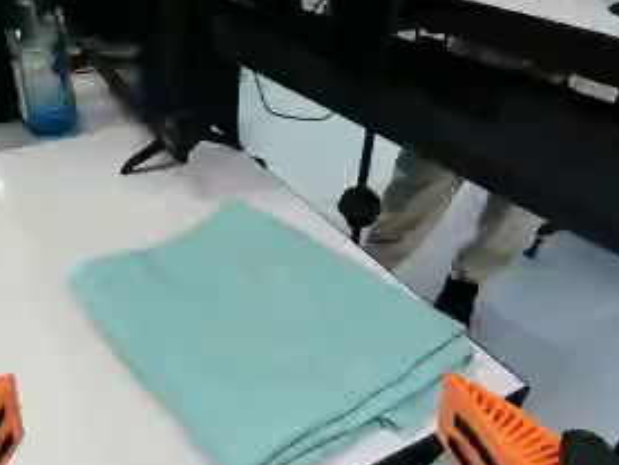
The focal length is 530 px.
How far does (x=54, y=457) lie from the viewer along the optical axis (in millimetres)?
289

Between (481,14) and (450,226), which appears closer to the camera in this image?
(481,14)

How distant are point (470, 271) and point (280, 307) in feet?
3.729

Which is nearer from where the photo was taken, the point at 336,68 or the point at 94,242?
the point at 94,242

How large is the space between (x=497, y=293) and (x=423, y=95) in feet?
4.123

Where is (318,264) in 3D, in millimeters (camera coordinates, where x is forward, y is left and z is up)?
(467, -6, -28)

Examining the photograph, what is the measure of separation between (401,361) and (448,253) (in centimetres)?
150.4

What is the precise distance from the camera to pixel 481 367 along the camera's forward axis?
1.304ft

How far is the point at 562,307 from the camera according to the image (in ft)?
5.578

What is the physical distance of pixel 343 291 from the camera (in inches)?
17.30

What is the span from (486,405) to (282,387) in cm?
20.6

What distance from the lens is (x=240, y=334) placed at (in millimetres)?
386

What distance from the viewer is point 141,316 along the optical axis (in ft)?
1.286

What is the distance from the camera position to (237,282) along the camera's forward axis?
1.436ft

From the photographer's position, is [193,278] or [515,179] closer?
[193,278]

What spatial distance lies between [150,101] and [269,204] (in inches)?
6.90

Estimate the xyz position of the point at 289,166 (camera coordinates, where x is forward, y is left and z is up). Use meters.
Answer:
(2.339, 0.095, 0.281)

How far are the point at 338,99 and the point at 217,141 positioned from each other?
17.0cm

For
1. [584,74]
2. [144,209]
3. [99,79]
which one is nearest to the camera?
[584,74]

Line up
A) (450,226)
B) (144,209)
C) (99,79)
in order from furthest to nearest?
(450,226)
(99,79)
(144,209)

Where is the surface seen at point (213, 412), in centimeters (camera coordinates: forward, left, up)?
(32.5, 6.0, -11.3)

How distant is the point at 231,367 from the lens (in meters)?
0.359

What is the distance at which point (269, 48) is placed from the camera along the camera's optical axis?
0.791 meters
